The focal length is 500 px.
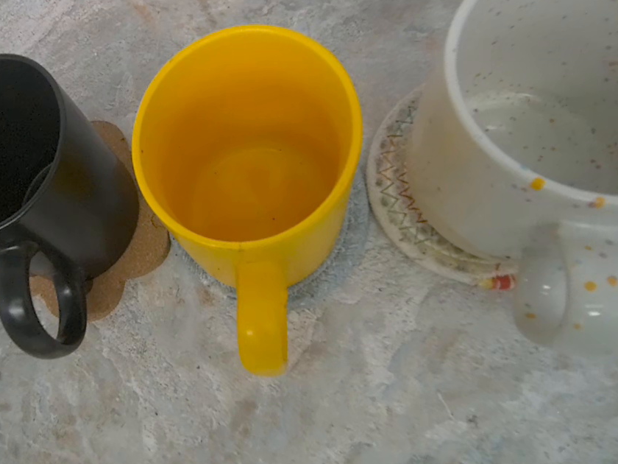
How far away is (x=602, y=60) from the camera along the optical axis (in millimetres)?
243

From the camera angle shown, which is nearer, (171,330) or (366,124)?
(171,330)

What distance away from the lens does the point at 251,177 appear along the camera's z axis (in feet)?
0.873

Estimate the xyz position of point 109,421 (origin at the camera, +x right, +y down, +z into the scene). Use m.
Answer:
(-0.105, 0.096, 0.248)

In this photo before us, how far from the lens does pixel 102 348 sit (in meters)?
0.259

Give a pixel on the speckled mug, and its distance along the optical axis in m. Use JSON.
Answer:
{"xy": [610, 85], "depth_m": 0.251}

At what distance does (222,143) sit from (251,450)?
5.61 inches

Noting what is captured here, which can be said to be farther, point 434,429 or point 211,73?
point 434,429

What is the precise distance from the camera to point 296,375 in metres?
0.257

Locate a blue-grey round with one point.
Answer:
[354, 230]

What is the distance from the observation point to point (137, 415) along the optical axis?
25.0 cm

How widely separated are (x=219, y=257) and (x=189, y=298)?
9.9cm

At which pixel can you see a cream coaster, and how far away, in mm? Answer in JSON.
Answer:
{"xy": [395, 177], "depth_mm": 274}

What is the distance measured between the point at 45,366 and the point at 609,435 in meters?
0.263

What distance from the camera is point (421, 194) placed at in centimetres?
24.2

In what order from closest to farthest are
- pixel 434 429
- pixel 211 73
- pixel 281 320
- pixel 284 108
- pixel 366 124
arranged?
pixel 281 320 < pixel 211 73 < pixel 284 108 < pixel 434 429 < pixel 366 124

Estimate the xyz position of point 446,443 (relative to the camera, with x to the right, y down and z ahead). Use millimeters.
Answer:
(55, 87, 251)

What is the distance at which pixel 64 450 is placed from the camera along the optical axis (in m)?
0.243

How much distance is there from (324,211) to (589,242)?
0.077m

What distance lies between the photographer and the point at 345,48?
30.6 centimetres
